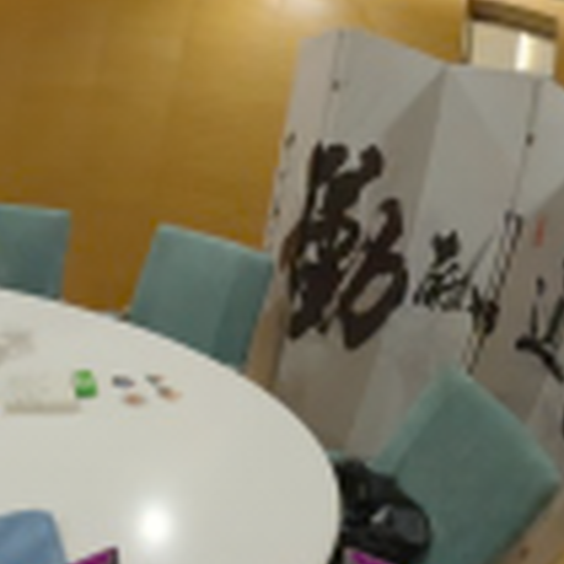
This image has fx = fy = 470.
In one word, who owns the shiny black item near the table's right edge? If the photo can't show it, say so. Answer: Unknown
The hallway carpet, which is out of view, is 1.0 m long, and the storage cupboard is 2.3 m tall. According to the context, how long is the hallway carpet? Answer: The hallway carpet is 1.0 m long.
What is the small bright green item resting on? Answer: The small bright green item is on the white table.
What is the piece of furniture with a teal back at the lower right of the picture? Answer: A chair
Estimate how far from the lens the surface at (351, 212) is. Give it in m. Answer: Maybe 1.71 m.
